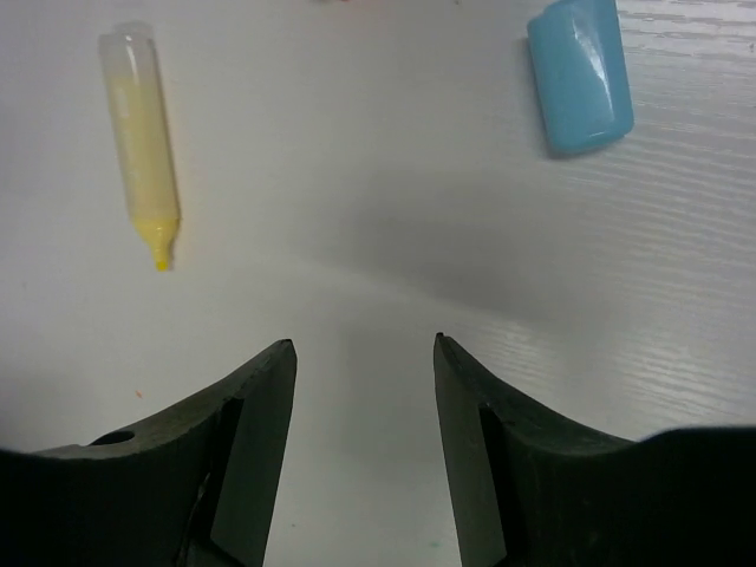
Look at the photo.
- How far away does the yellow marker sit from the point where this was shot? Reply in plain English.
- I'd say 19.8 cm.
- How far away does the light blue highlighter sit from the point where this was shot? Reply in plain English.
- I'd say 13.5 cm.
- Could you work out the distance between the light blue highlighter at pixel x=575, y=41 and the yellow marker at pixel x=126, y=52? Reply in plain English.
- My estimate is 18.0 cm.
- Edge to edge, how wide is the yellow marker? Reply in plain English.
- 2.2 cm
